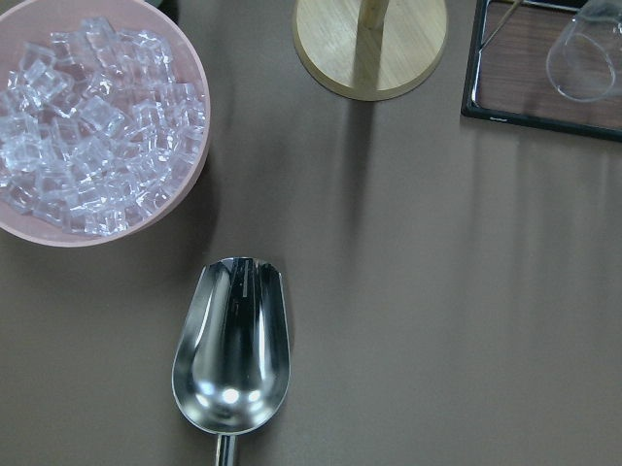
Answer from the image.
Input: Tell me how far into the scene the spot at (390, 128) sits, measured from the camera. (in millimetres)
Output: about 429 mm
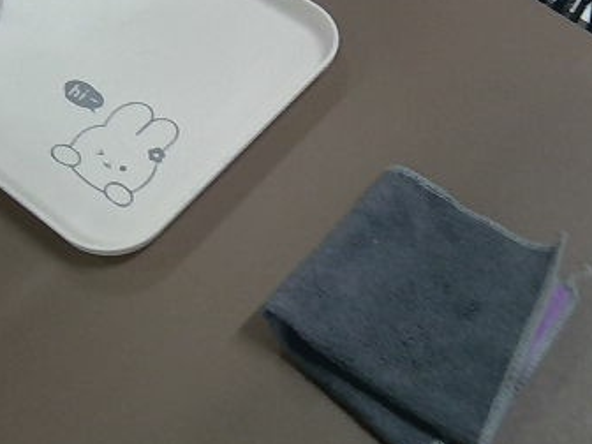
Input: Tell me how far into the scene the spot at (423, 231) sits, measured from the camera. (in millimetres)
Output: about 443 mm
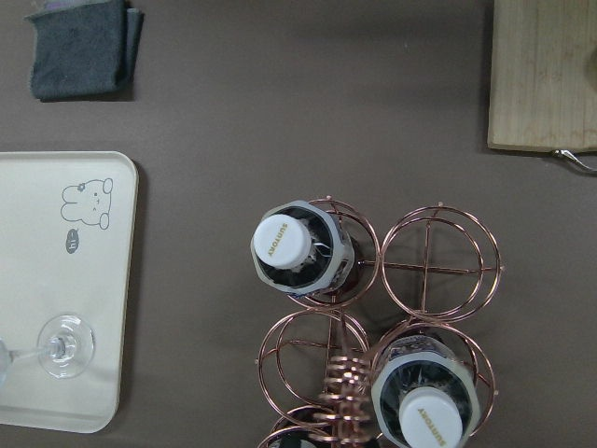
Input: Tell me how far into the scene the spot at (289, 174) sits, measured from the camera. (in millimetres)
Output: about 469 mm
